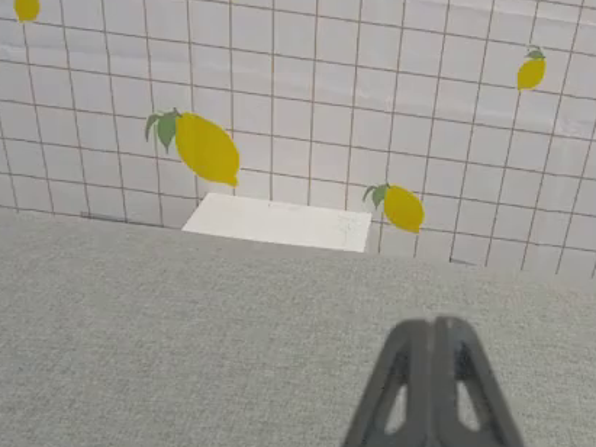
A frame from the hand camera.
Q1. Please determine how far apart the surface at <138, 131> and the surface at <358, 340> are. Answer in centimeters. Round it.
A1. approximately 68 cm

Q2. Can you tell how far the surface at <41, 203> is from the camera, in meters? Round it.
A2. approximately 1.03 m

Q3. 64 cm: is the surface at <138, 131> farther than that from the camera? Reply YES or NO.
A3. YES

